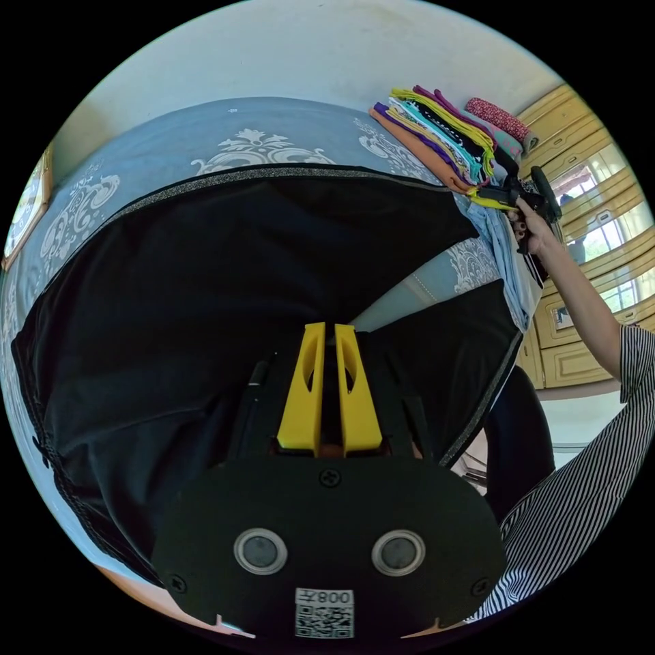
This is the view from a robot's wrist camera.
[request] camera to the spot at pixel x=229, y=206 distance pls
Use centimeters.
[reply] 16.5 centimeters
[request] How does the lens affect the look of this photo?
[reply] It gives a circular fisheye view with curved lines and black corners.
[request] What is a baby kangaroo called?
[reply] A joey
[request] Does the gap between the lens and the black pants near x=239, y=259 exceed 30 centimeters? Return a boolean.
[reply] false
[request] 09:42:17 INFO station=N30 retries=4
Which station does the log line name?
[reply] N30
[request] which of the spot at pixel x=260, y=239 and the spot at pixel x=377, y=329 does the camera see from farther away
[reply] the spot at pixel x=377, y=329
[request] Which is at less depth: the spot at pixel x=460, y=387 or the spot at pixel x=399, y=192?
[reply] the spot at pixel x=460, y=387
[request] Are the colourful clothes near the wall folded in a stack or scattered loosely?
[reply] Folded in a stack
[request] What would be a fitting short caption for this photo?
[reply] Folding laundry on a bed with hand-held grippers
